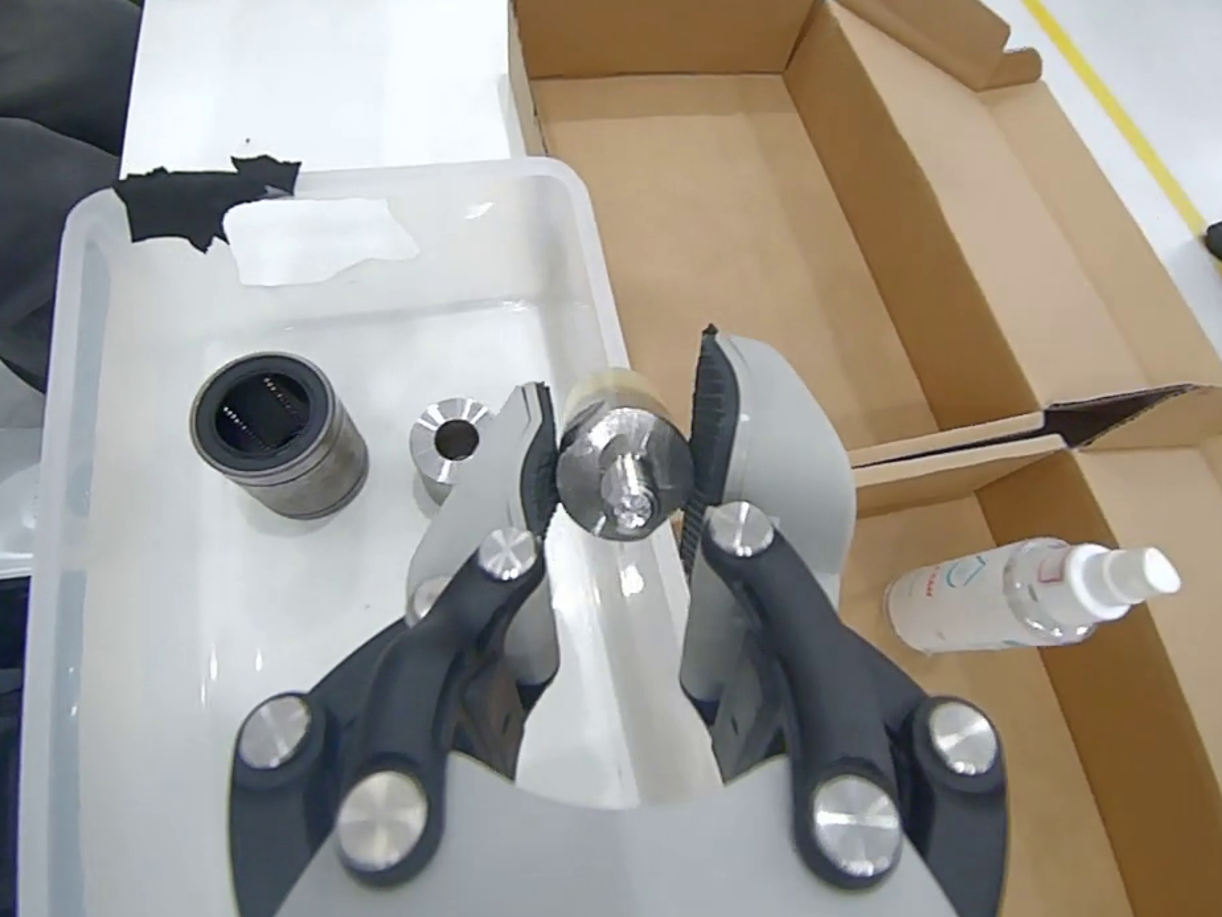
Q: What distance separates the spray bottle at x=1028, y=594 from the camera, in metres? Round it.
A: 0.23 metres
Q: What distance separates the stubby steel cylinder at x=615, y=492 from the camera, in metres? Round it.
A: 0.11 metres
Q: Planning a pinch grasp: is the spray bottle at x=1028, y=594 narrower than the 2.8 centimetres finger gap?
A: No
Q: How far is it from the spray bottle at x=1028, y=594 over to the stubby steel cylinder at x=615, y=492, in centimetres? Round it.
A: 20 centimetres
